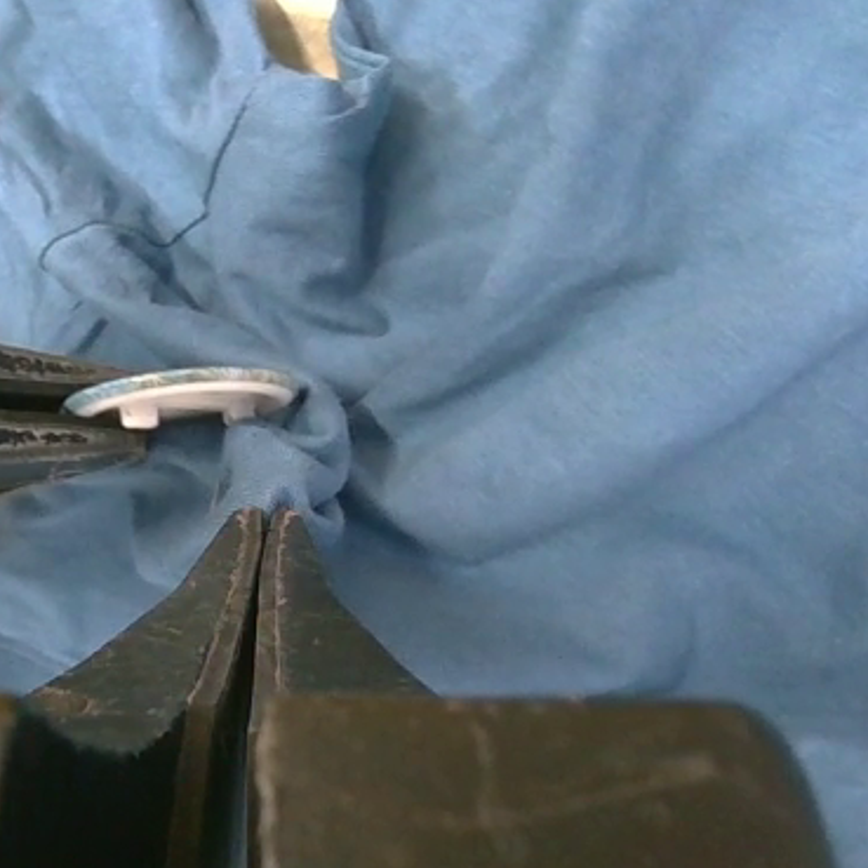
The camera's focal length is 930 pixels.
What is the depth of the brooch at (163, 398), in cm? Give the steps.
True size: about 4.2 cm
Edge pixels: (64, 405), (301, 390)
Apparent size = sqrt((301 - 64)^2 + (405 - 390)^2) = 237 px
Distance = focal length * true size / apparent size = 930 * 4.2 / 237 = 16.5 cm
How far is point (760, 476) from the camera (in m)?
0.171
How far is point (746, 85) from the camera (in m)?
0.164
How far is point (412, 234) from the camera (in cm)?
19.8
